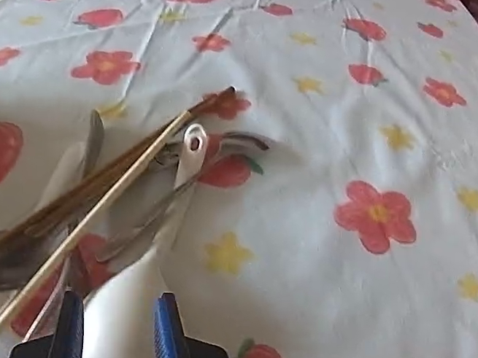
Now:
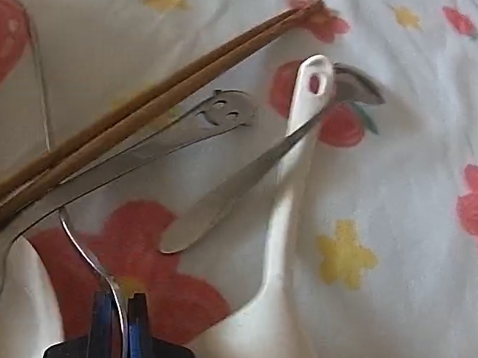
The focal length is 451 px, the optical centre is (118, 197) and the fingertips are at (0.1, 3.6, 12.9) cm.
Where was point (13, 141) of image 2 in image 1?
[13, 211]
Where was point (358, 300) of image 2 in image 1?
[238, 281]
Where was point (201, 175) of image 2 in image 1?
[120, 217]
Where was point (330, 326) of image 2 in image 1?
[213, 299]
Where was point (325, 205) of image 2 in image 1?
[210, 225]
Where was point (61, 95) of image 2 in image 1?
[42, 182]
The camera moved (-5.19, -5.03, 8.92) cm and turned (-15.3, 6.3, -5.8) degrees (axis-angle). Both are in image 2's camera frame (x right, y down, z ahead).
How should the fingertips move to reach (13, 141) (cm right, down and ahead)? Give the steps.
In image 1: (13, 211)
Lens distortion: small
Corrected for the turn = (13, 211) rotated by (15.3, -6.3, 5.8) degrees = (-40, 73)
Disparity in y = 73 − 141 = -68 px
Pixels from centre = 73 − 197 = -124 px
Depth = (focal length × move down − pixels from centre × move ahead) ÷ disparity = (451 × (-5.03) − (-124) × 8.92) ÷ (-68) = (-2268.53 − (-1106.08)) ÷ (-68) = -1162.45 ÷ (-68) = 17.1 cm
Right of the camera = (x − centre x) × depth ÷ focal length = (13 − 118) × 17.1 ÷ 451 = -4.0 cm
Down from the camera = (y − centre y) × depth ÷ focal length = (141 − 197) × 17.1 ÷ 451 = -2.1 cm
Offset = (right, down, depth) − fingertips = (-4.0, -2.1, 17.1) − (0.1, 3.6, 12.9) = (-4.1, -5.7, 4.2) cm
Would the fingertips close on that exact spot? no
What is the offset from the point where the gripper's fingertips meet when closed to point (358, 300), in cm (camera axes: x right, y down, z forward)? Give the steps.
In image 1: (238, 281)
Lens distortion: too large to triangulate
Depth ≈ 14.2 cm
Right of the camera ≈ 8.6 cm
Down from the camera ≈ 3.7 cm
Offset = (right, down, depth) − fingertips = (8.6, 3.7, 14.2) − (0.1, 3.6, 12.9) = (8.5, 0.1, 1.3) cm
Would the fingertips close on that exact spot? no
